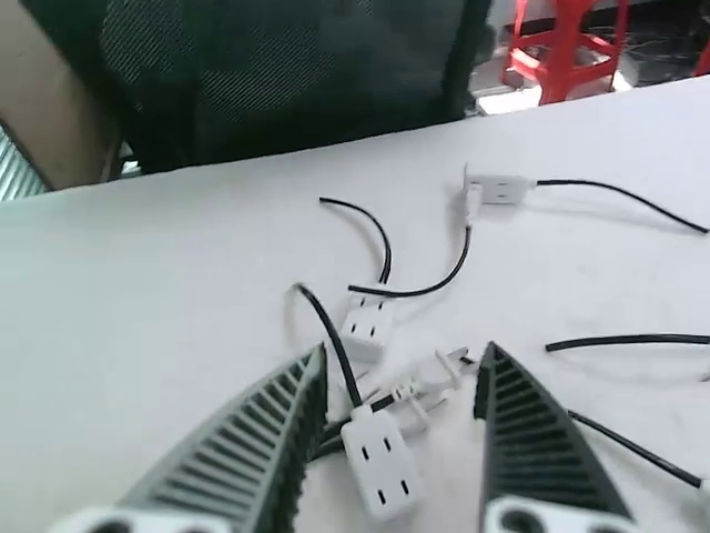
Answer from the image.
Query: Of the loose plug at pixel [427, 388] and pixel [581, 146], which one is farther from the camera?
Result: It's pixel [581, 146].
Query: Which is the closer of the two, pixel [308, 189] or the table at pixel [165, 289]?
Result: The table at pixel [165, 289] is closer.
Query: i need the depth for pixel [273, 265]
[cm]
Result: Roughly 39.8 centimetres from the viewpoint.
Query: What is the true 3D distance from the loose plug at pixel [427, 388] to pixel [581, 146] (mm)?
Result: About 276 millimetres.
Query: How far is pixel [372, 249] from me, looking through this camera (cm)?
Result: 39.5 centimetres or so.
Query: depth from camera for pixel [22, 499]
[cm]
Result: Looks like 28.8 centimetres.
